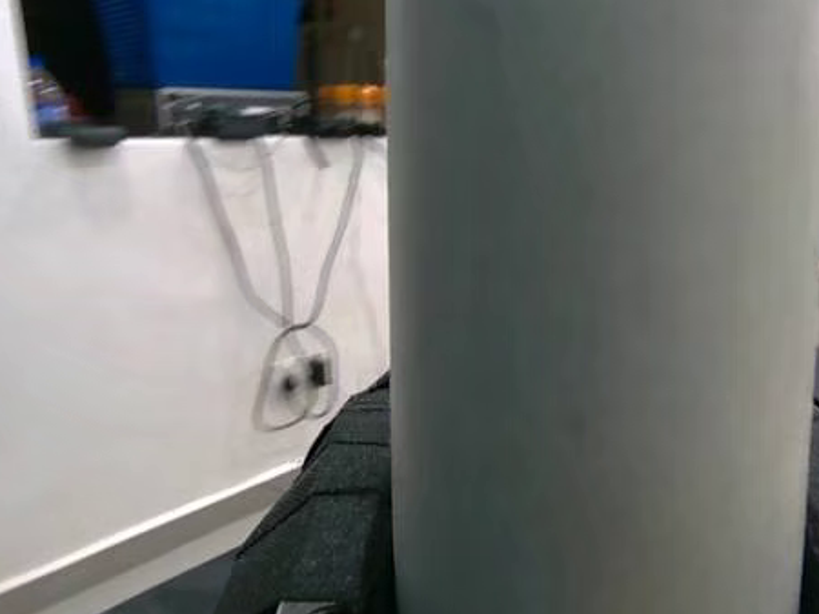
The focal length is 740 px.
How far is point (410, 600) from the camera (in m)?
0.06
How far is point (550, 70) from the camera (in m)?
0.05
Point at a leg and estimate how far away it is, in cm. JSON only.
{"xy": [610, 316], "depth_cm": 5.5}
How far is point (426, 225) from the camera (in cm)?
5.9
